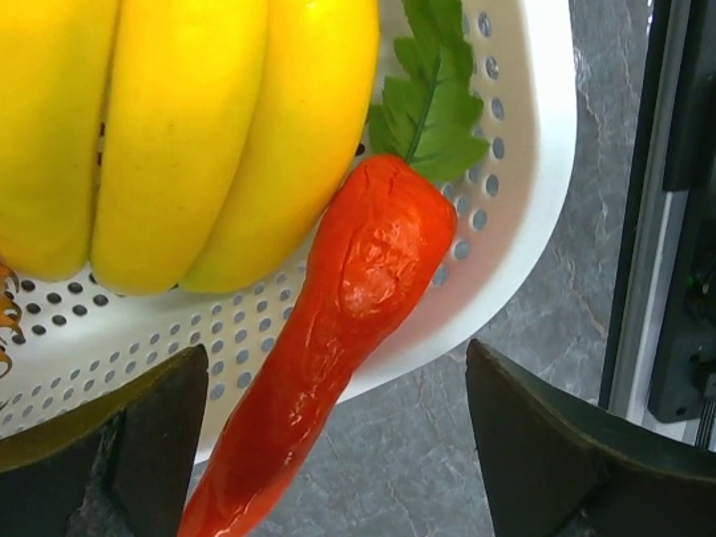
<question>Depth estimate for the point at (253, 0), please. Tell me briefly.</question>
<answer>Depth: 11.8 cm.</answer>
<question>Next, the distance between the red chili seen at (335, 328) and the point at (146, 457). Answer in a sentence.</question>
<answer>It comes to 6.6 cm.</answer>
<question>Which is nearer to us in this shot, the red chili seen at (335, 328) or the point at (146, 457)? Tell me briefly.</question>
<answer>Should be the point at (146, 457).</answer>
<question>How far from the camera would you say the point at (186, 234) is? Answer in a sentence.</question>
<answer>It's roughly 15.6 cm from the lens.</answer>
<question>Let me know the depth of the point at (530, 261). Answer in a sentence.</question>
<answer>It's roughly 15.7 cm from the lens.</answer>
<question>Depth of the point at (225, 411) from the viewer? Tell me briefly.</question>
<answer>About 18.5 cm from the camera.</answer>
<question>Do you think the point at (358, 496) or the point at (711, 53) is closer to the camera? Answer in a sentence.</question>
<answer>The point at (711, 53) is closer.</answer>
